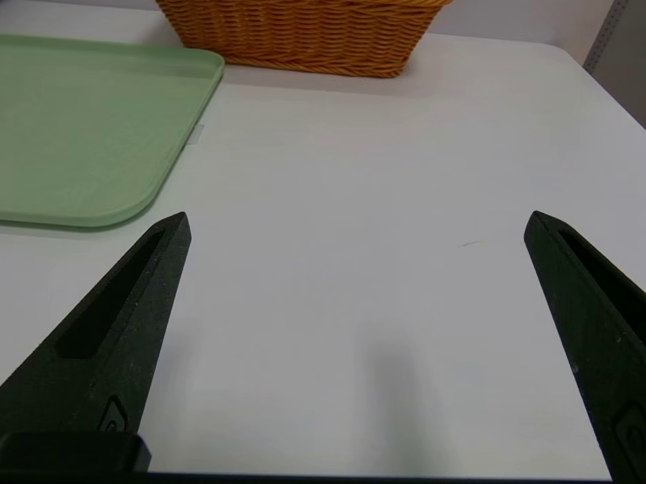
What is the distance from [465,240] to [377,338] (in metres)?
0.10

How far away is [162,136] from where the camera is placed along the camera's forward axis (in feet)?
1.09

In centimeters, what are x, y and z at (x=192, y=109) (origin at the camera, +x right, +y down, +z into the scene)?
(-11.0, -11.2, 36.7)

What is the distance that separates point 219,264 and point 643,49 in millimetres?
693

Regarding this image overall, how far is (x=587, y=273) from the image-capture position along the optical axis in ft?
0.30

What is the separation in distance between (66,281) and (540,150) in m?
0.35

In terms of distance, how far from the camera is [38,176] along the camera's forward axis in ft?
0.93

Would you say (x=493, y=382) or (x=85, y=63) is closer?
(x=493, y=382)

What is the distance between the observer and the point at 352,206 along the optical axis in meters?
0.29

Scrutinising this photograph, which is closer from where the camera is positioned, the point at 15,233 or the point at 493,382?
the point at 493,382

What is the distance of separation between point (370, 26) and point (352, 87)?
0.182ft

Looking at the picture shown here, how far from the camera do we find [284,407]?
18.1 cm

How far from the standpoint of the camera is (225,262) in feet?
0.79

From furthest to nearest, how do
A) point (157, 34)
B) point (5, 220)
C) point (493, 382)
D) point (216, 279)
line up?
point (157, 34) → point (5, 220) → point (216, 279) → point (493, 382)

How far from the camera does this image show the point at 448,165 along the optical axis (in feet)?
1.09

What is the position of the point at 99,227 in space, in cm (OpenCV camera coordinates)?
(-13.1, -0.9, 25.5)

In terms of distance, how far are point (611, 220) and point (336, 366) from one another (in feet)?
0.73

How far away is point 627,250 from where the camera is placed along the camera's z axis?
273mm

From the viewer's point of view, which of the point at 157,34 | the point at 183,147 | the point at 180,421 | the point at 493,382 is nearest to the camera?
the point at 180,421

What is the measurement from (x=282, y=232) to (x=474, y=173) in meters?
0.16

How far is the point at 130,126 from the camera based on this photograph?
33.9cm

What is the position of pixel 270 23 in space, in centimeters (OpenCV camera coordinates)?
(-4.9, -20.4, 40.5)

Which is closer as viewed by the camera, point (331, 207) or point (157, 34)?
point (331, 207)
